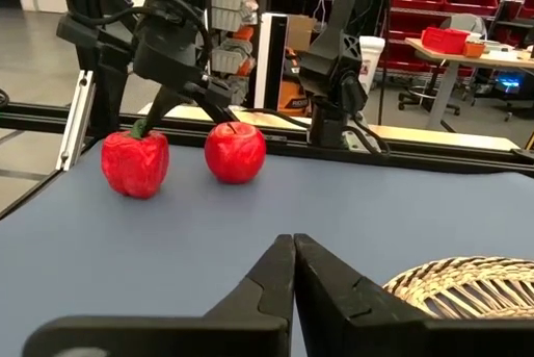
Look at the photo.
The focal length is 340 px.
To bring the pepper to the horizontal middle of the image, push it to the right.
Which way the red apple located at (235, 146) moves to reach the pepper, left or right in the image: left.
